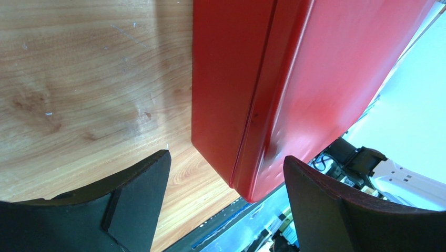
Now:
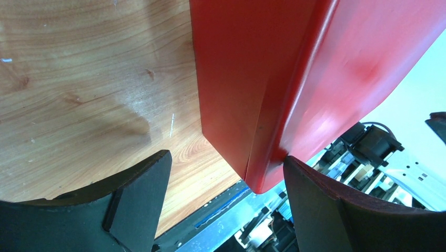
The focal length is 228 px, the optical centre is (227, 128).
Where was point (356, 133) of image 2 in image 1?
[348, 154]
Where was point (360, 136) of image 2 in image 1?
[351, 157]
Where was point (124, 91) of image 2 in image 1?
[127, 128]
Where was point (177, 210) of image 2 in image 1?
[173, 230]
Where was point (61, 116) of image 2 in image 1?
[80, 150]
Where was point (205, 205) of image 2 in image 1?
[201, 225]
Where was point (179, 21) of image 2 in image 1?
[170, 76]
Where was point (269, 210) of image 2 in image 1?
[269, 232]
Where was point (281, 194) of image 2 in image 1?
[280, 216]
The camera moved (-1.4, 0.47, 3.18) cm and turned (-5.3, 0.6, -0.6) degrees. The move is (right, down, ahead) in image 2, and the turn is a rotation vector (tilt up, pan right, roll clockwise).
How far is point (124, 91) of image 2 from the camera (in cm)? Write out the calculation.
Same point in image 1: (127, 128)
Lens distortion: small
Corrected for the turn = (127, 128) rotated by (5.3, -0.6, 0.6) degrees = (124, 106)
Shift in y = 106 - 91 = 15 px
Pixels from centre = 106 - 128 = -22 px
Depth = (focal length * move down - pixels from centre * move ahead) / shift = (228 * 0.47 - (-22) * 3.18) / 15 = (107.16 - (-69.96)) / 15 = 177.12 / 15 = 11.8 cm
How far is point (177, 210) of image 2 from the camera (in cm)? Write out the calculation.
Same point in image 1: (173, 230)
Lens distortion: small
Corrected for the turn = (173, 230) rotated by (5.3, -0.6, 0.6) degrees = (172, 205)
Shift in x = 172 - 177 = -5 px, too small to triangulate
Depth by eye: about 28.3 cm
